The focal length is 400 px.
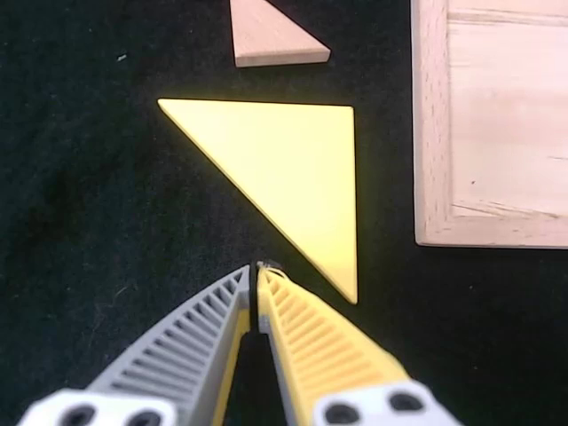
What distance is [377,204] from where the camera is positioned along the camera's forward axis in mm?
142

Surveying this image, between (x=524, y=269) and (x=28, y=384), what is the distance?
0.171 meters

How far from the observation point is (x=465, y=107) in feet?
0.476

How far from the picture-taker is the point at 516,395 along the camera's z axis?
0.134m

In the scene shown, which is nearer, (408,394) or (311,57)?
(408,394)

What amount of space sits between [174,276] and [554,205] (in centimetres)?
13.3

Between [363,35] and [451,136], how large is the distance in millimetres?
49

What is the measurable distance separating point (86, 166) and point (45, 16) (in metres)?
0.059

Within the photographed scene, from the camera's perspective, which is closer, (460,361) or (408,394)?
(408,394)

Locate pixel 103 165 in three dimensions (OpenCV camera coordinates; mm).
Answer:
(-60, -15, 142)

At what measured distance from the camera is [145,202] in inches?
5.50

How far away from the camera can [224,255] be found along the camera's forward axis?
0.452 feet

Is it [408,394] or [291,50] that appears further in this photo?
[291,50]

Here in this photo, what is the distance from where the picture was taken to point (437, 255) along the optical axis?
139mm

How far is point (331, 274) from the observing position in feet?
0.449

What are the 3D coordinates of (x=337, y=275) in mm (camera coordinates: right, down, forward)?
(22, 23, 137)

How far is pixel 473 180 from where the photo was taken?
0.142m

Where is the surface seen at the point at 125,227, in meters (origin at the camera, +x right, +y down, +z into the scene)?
(-0.051, 0.007, 0.139)

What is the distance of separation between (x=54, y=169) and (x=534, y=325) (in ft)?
0.567

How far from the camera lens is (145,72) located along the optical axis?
145mm

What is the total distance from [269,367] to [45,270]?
0.082 m
